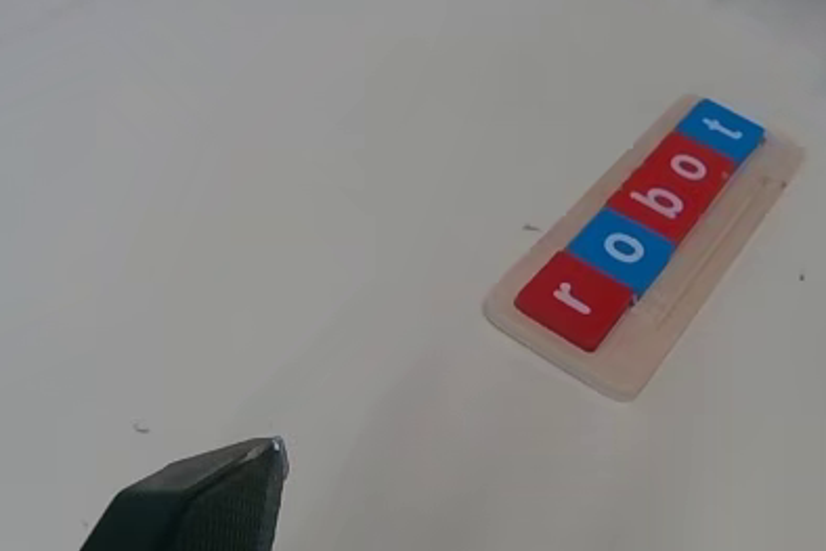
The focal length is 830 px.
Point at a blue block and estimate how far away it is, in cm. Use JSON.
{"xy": [617, 246], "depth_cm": 29.1}
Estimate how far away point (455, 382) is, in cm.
25.6
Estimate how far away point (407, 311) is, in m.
0.269
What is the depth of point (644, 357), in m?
0.272
